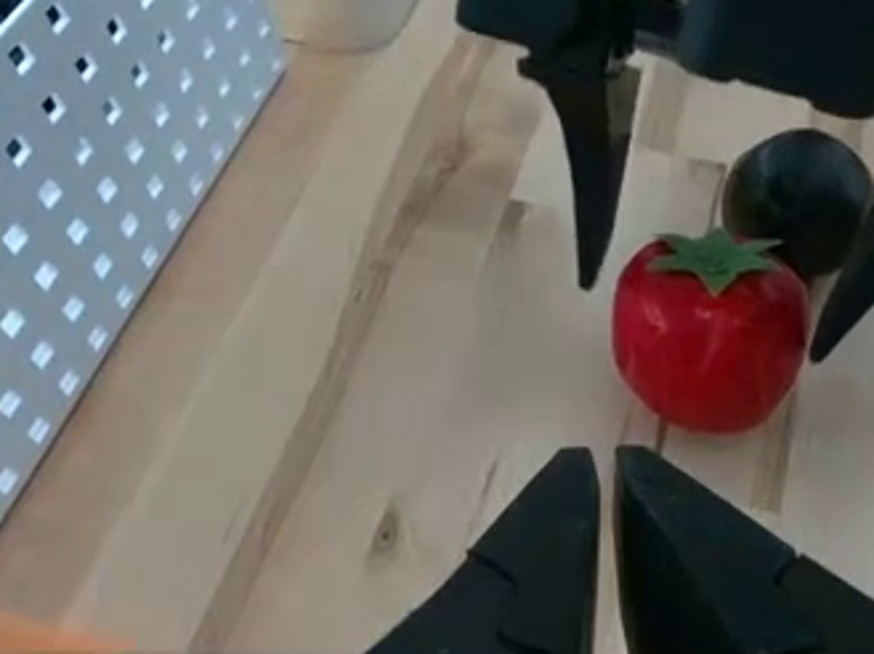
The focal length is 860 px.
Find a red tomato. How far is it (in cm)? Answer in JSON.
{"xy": [710, 301], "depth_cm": 26.7}
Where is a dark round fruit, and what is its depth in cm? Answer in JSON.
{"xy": [798, 184], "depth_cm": 31.2}
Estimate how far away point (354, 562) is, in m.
0.29
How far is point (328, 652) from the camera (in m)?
0.27
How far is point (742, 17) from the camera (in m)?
0.18
